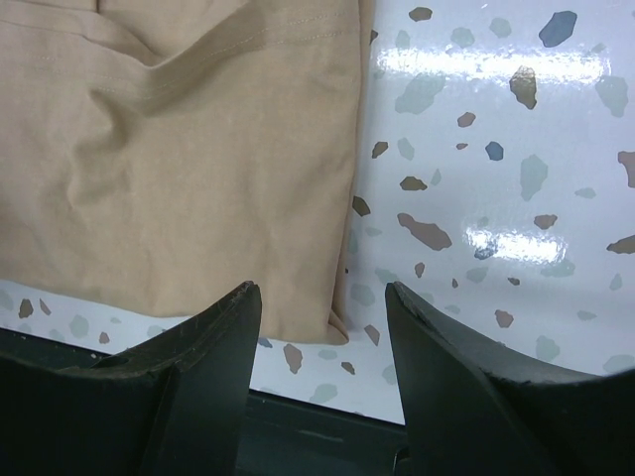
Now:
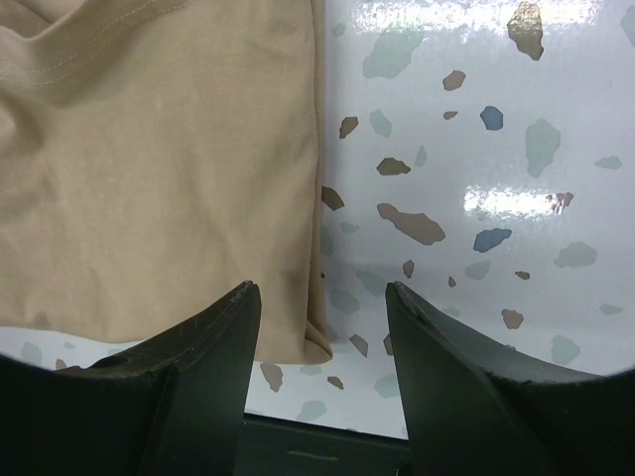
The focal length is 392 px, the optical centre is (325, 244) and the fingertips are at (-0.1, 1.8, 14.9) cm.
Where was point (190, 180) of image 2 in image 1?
[247, 182]
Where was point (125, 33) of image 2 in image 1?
[214, 63]
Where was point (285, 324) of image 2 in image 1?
[313, 309]
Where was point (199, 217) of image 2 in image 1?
[250, 213]
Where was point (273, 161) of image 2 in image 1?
[317, 171]
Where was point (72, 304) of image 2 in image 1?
[126, 281]
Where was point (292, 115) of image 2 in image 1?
[337, 136]
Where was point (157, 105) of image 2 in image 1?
[228, 120]
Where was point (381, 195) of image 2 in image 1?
[401, 206]
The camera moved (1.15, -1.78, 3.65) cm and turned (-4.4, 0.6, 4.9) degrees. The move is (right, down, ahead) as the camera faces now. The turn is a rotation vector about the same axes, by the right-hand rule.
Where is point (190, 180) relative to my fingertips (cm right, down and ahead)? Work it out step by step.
In image 1: (247, 182)
Lens distortion: small
With the camera's turn undone = (247, 182) rotated by (4.4, -0.6, -4.9) degrees = (235, 158)
Disparity in x = 235 - 190 = 45 px
Pixels from centre = 235 - 325 = -90 px
Depth = (focal length * move right - pixels from centre * move ahead) / disparity = (392 * 1.15 - (-90) * 3.65) / 45 = (450.8 - (-328.5)) / 45 = 779.3 / 45 = 17.3 cm
Right of the camera = (x - centre x) * depth / focal length = (190 - 325) * 17.3 / 392 = -6.0 cm
Down from the camera = (y - centre y) * depth / focal length = (180 - 244) * 17.3 / 392 = -2.8 cm
Offset = (right, down, depth) - fingertips = (-6.0, -2.8, 17.3) - (-0.1, 1.8, 14.9) = (-5.9, -4.6, 2.4) cm
Would closing now pinch that exact spot? no
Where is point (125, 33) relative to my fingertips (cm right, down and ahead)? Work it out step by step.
In image 1: (214, 63)
Lens distortion: small
With the camera's turn undone = (214, 63) rotated by (4.4, -0.6, -4.9) degrees = (188, 35)
Disparity in x = 188 - 125 = 63 px
Pixels from centre = 188 - 325 = -137 px
Depth = (focal length * move right - pixels from centre * move ahead) / disparity = (392 * 1.15 - (-137) * 3.65) / 63 = (450.8 - (-500.05)) / 63 = 950.85 / 63 = 15.1 cm
Right of the camera ~ -7.8 cm
Down from the camera ~ -8.3 cm
Offset = (right, down, depth) - fingertips = (-7.8, -8.3, 15.1) - (-0.1, 1.8, 14.9) = (-7.7, -10.1, 0.2) cm
Would closing now pinch that exact spot? no
